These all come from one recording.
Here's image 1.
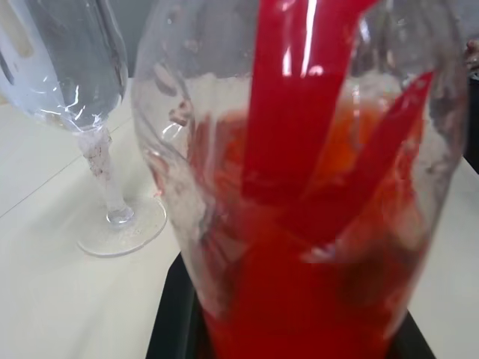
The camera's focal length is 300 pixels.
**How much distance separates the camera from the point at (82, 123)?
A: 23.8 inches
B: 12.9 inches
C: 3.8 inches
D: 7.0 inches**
D

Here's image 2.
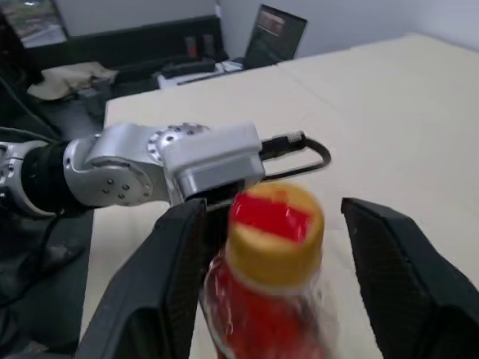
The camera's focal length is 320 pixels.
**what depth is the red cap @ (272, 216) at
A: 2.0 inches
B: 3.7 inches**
B

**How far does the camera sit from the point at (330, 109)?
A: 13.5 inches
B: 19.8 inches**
B

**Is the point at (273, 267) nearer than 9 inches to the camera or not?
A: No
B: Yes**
B

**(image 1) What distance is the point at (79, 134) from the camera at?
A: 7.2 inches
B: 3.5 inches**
A

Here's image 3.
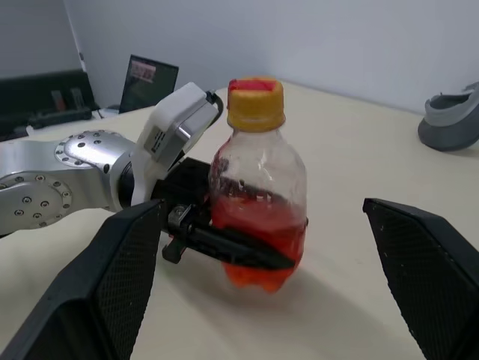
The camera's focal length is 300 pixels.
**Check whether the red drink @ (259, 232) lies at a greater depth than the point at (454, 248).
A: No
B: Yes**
B

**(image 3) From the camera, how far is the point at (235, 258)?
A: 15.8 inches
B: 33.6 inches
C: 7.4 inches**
C

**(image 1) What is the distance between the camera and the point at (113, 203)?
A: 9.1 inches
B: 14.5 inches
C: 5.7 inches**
A

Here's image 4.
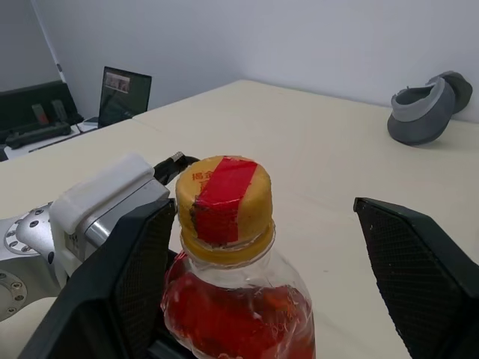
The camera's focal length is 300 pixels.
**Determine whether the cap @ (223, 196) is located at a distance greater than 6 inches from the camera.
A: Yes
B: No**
B

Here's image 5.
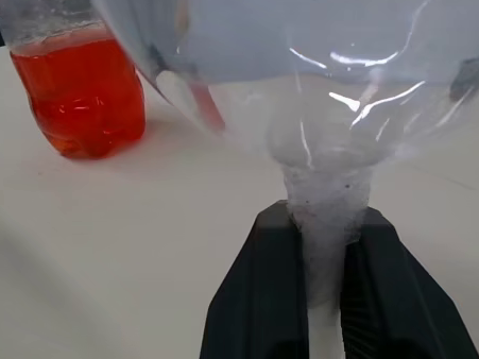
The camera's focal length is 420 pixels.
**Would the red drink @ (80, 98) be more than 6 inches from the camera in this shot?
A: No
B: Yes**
B

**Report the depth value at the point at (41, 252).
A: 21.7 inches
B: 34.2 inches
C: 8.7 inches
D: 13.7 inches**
C

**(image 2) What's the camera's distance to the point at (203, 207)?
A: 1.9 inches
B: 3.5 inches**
B

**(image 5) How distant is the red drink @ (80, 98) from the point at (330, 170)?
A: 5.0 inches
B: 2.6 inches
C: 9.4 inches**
C

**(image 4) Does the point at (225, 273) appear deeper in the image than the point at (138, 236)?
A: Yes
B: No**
A

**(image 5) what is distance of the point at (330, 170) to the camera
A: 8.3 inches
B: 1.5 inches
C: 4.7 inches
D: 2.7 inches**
D

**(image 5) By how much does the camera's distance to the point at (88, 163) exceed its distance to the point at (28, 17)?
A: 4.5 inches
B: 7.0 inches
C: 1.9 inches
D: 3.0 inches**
C

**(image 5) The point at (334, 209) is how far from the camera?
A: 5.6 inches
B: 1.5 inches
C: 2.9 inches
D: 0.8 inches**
C

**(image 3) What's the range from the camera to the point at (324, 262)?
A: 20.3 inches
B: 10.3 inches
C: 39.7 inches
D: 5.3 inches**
B

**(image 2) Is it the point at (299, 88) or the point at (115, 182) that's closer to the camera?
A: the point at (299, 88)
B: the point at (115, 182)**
B

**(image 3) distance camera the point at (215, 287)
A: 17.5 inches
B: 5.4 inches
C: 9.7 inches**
C

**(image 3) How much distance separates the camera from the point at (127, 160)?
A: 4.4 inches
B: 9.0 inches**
B

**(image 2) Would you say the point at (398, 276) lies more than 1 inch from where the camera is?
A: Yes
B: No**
A

